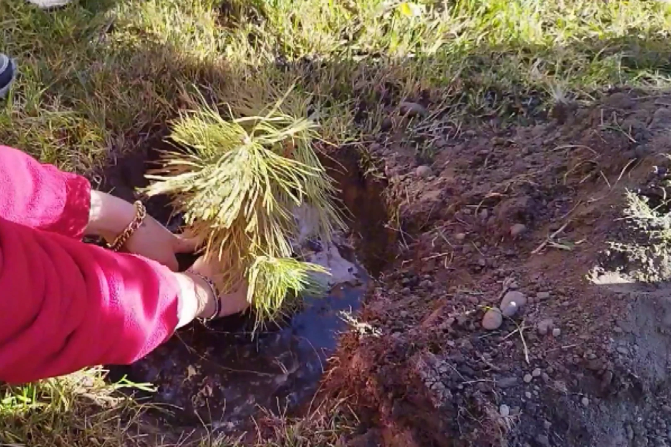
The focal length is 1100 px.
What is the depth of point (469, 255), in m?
1.440
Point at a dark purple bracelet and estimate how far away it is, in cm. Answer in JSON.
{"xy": [213, 294], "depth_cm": 145.9}
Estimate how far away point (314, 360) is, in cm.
147.4
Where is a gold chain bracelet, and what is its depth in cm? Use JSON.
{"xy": [129, 227], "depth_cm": 148.1}
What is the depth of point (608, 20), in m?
1.739
